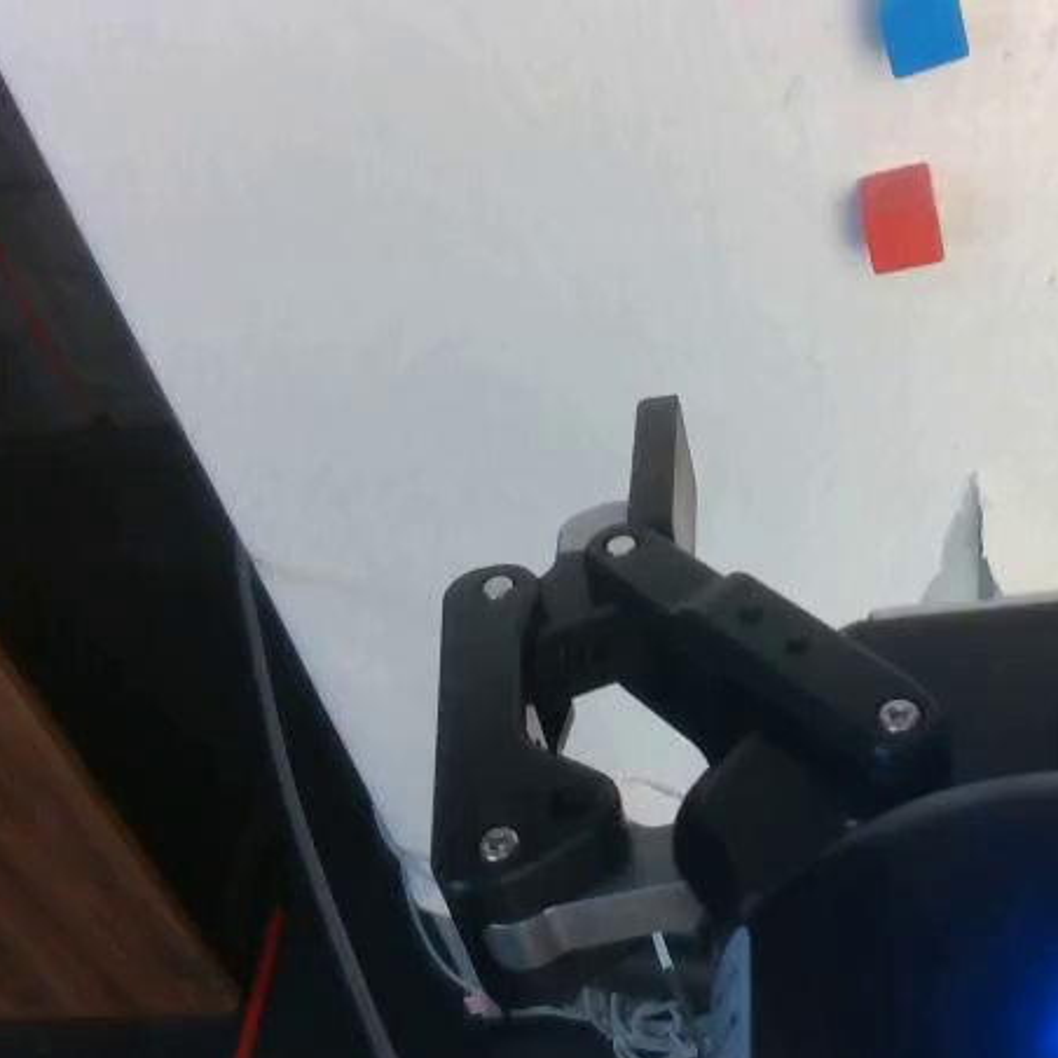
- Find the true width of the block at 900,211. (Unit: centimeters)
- 3 centimeters
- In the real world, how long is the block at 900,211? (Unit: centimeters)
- 4 centimeters
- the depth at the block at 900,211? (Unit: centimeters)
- 56 centimeters
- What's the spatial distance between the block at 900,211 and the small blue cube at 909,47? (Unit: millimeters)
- 69 millimeters
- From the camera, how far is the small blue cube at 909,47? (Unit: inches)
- 20 inches
